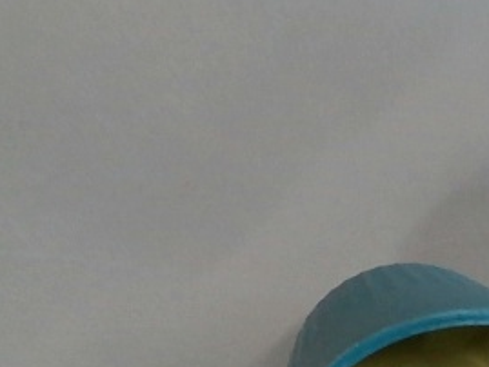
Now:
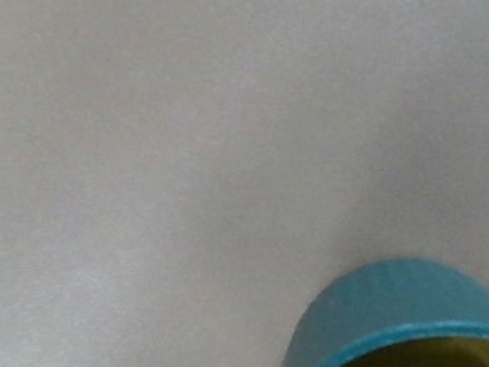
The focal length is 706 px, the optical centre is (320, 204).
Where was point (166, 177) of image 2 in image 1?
[181, 52]
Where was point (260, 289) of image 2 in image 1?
[238, 156]
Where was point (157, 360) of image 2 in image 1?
[147, 196]
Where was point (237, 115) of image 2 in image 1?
[246, 14]
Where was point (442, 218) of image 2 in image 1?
[390, 129]
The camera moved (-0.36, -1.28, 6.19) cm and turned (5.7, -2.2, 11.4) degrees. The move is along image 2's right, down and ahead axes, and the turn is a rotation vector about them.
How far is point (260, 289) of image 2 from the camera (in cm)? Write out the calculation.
Match in image 1: (238, 156)
Lens distortion: small
Corrected for the turn = (238, 156) rotated by (-5.7, 2.2, -11.4) degrees = (264, 240)
Shift in y = 240 - 289 = -49 px
Pixels from centre = 240 - 204 = 36 px
Depth = (focal length * move down - pixels from centre * move ahead) / shift = (706 * (-1.28) - 36 * 6.19) / (-49) = (-903.68 - 222.84) / (-49) = -1126.52 / (-49) = 23.0 cm
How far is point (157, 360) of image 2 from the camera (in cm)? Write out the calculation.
Match in image 1: (147, 196)
Lens distortion: small
Corrected for the turn = (147, 196) rotated by (-5.7, 2.2, -11.4) degrees = (183, 297)
Shift in y = 297 - 360 = -63 px
Pixels from centre = 297 - 204 = 93 px
Depth = (focal length * move down - pixels from centre * move ahead) / shift = (706 * (-1.28) - 93 * 6.19) / (-63) = (-903.68 - 575.67) / (-63) = -1479.35 / (-63) = 23.5 cm
